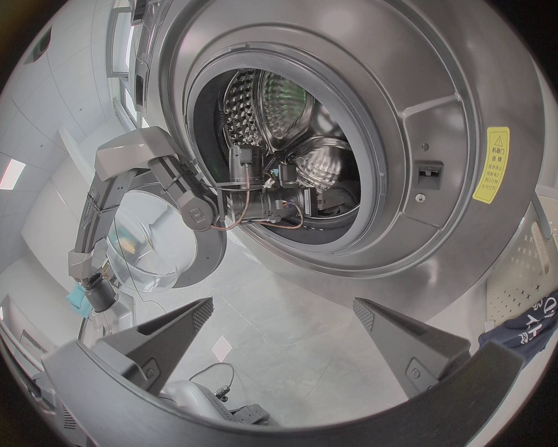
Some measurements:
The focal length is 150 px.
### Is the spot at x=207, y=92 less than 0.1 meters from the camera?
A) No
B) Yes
A

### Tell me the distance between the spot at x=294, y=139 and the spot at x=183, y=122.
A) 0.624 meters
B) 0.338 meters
B

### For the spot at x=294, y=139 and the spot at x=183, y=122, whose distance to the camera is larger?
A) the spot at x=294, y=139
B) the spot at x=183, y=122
A

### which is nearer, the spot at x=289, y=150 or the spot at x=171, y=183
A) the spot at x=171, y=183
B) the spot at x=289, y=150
A

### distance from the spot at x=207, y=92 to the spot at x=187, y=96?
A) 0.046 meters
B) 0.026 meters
B

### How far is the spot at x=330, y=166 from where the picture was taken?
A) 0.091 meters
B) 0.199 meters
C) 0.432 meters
C

